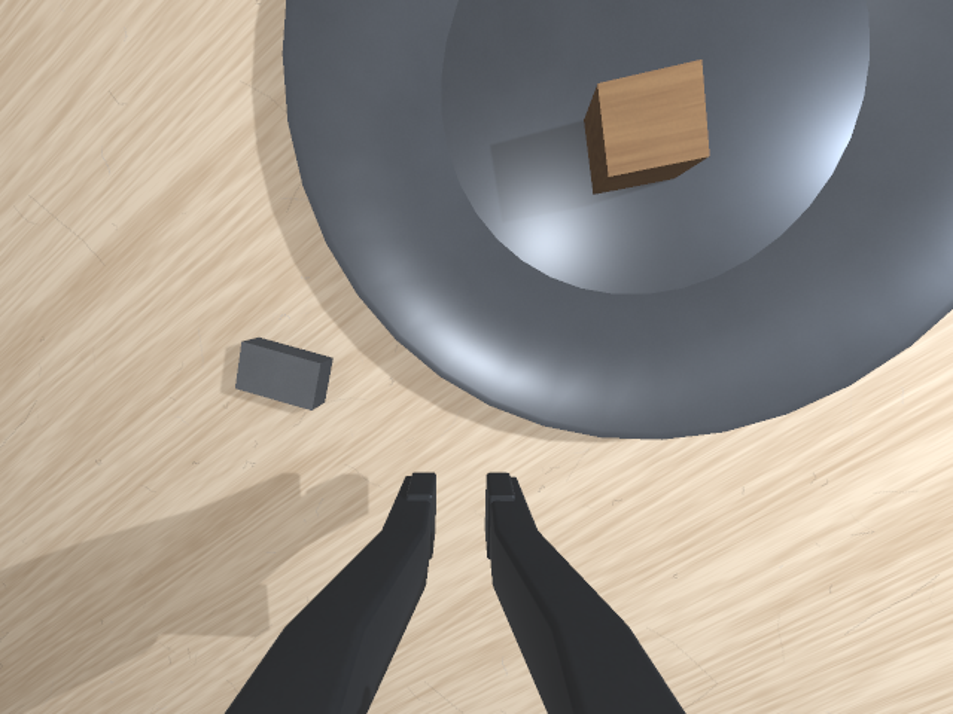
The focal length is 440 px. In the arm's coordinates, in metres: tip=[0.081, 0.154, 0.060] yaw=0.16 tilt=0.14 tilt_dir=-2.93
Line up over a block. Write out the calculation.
Block: pixel (283, 372)
Going straight down, the gripper lands at: (480, 431)
Gap right in the image ≈ -0.085 m
Gap up in the image ≈ 0.026 m
Image right, in the arm's axes = (cos(yaw), sin(yaw)) = (cos(0.16), sin(0.16)) = (0.987, 0.159)
Image up, in the arm's axes = (-sin(yaw), cos(yaw)) = (-0.159, 0.987)
Move = gap right * image right + gap up * image up = -0.085 * (0.987, 0.159) + 0.026 * (-0.159, 0.987) = (-0.088, 0.012) m
Goal = tip + move = (0.081, 0.154) + (-0.088, 0.012) = (-0.007, 0.166) m
Length of the move = sqrt((-0.088)^2 + 0.012^2) = 0.089 m
Lined up before moving (within 0.02 m)? 0.089 >= 0.02, so no
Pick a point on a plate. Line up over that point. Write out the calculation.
Plate: pixel (651, 269)
Going straight down, the gripper lands at: (480, 431)
Gap right in the image ≈ 0.065 m
Gap up in the image ≈ 0.073 m
Image right, in the arm's axes = (cos(yaw), sin(yaw)) = (cos(0.16), sin(0.16)) = (0.987, 0.159)
Image up, in the arm's axes = (-sin(yaw), cos(yaw)) = (-0.159, 0.987)
Move = gap right * image right + gap up * image up = 0.065 * (0.987, 0.159) + 0.073 * (-0.159, 0.987) = (0.053, 0.082) m
Goal = tip + move = (0.081, 0.154) + (0.053, 0.082) = (0.134, 0.236) m
Length of the move = sqrt(0.053^2 + 0.082^2) = 0.098 m
Lined up before moving (within 0.02 m)? 0.098 >= 0.02, so no
